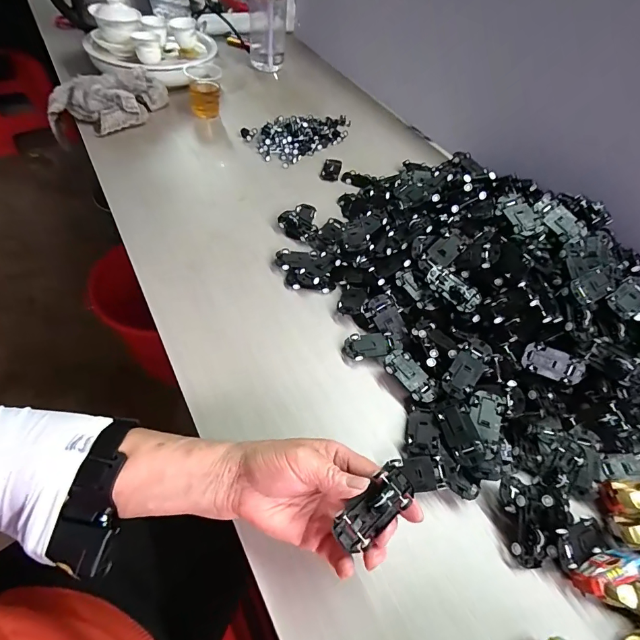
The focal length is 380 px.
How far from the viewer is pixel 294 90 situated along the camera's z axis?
2.913ft

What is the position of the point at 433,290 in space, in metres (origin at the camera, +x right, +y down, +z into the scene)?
(0.134, -0.035, 0.451)

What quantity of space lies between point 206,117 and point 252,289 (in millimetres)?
437

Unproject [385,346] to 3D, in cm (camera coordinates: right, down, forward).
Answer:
(7.5, 3.0, 43.5)

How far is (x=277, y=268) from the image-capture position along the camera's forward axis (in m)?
0.503

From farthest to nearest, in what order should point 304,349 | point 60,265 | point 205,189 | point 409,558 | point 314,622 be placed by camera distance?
point 60,265 > point 205,189 > point 304,349 > point 409,558 > point 314,622

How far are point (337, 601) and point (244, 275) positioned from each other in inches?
14.34

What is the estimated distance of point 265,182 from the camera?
628 mm

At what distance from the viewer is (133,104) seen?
65.1cm

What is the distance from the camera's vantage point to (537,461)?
379 mm

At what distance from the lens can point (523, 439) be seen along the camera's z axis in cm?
38.8

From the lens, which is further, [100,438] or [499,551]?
[499,551]

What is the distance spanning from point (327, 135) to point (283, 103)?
0.721ft

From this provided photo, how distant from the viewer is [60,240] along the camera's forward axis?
1419 millimetres

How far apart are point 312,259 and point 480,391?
0.860 ft

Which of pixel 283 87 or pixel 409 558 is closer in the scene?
pixel 409 558

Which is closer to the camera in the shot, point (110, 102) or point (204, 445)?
point (204, 445)

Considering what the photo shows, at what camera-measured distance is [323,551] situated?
289 mm

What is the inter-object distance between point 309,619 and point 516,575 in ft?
0.594

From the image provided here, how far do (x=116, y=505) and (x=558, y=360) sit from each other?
43.0cm

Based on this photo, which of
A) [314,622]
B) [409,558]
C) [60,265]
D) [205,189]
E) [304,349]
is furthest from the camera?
[60,265]

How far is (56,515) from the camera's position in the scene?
280 mm

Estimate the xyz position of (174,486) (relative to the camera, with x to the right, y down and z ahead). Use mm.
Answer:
(-113, 129, 295)
